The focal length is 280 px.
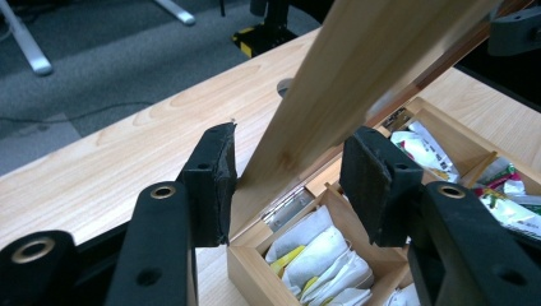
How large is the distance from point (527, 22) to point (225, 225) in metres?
0.203

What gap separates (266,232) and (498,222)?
125 millimetres

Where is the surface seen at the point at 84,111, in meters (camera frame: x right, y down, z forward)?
(-0.775, -0.175, 1.149)

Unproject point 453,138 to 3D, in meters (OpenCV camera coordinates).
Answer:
(0.166, -0.014, 0.249)

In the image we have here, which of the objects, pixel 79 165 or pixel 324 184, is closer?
pixel 324 184

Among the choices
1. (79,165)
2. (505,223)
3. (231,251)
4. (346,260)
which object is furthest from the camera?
(79,165)

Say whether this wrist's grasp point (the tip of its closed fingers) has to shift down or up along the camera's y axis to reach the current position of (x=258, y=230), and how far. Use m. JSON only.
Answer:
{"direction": "down", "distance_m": 0.045}

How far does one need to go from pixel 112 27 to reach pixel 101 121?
0.720 m

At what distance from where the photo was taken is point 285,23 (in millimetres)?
1450

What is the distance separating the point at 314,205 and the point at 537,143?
0.354 m

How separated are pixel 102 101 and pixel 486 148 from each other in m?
1.340

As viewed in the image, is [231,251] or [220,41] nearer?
[231,251]

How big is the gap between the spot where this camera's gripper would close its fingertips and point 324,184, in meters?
0.090

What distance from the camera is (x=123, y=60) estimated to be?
1.370 meters

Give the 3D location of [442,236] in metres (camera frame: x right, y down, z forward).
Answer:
(0.038, 0.018, 0.061)

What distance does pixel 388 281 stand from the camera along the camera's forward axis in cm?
16.5

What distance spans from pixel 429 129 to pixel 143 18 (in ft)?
5.896

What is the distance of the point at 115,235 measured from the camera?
2.64 inches

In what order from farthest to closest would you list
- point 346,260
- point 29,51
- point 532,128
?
point 29,51 > point 532,128 > point 346,260

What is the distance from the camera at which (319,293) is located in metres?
0.180

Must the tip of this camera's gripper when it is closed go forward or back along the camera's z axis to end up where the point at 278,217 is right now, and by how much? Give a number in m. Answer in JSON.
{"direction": "forward", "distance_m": 0.067}

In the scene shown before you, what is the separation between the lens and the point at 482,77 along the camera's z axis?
1.420 feet

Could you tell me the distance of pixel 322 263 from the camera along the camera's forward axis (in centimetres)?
19.1

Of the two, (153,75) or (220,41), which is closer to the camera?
(153,75)

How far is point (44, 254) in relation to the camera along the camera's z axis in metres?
0.054

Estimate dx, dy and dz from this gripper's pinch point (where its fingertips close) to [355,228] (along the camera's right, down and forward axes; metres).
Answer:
(0.049, 0.050, 0.079)

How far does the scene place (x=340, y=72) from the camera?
5.7cm
